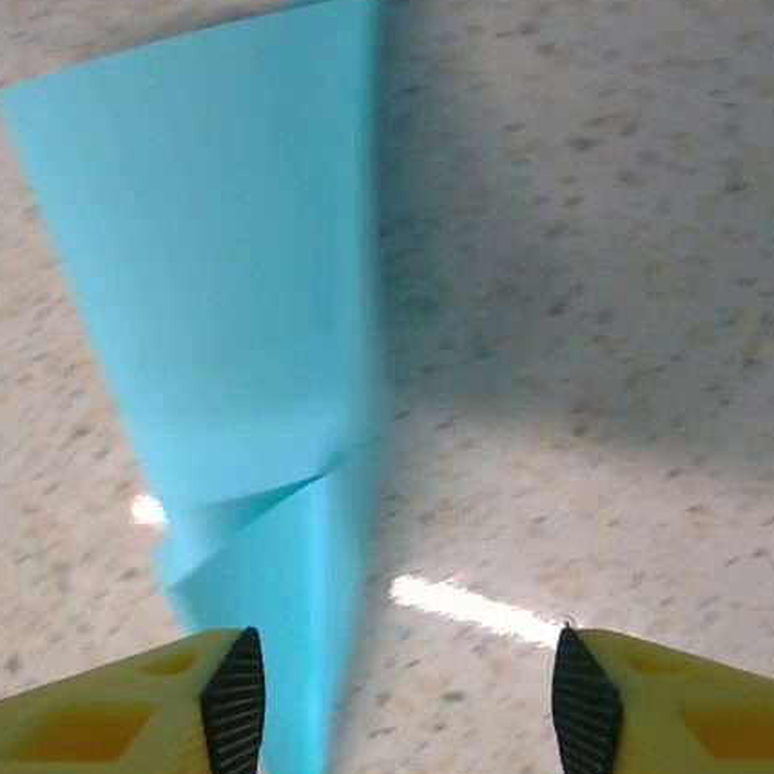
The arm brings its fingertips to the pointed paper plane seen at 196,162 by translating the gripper 0.046 m to the left, 0.051 m up and 0.094 m forward.
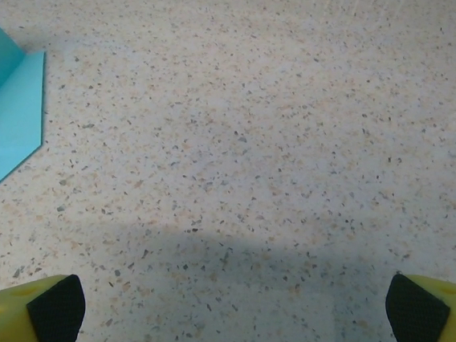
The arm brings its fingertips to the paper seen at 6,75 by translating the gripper 0.164 m to the left, 0.037 m up and 0.166 m forward.
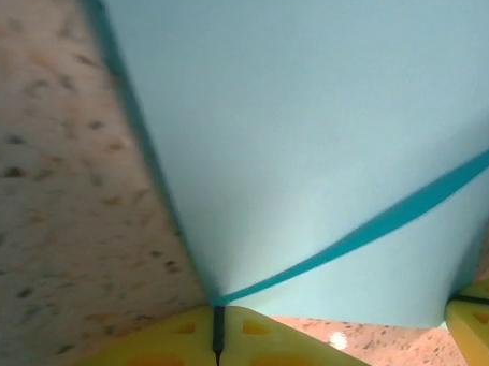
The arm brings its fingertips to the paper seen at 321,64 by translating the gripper 0.019 m to the right, 0.056 m up and 0.013 m forward.
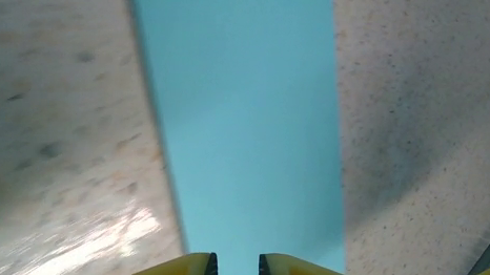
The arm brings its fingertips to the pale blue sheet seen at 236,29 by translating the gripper 0.001 m to the left, 0.037 m up and 0.076 m forward.
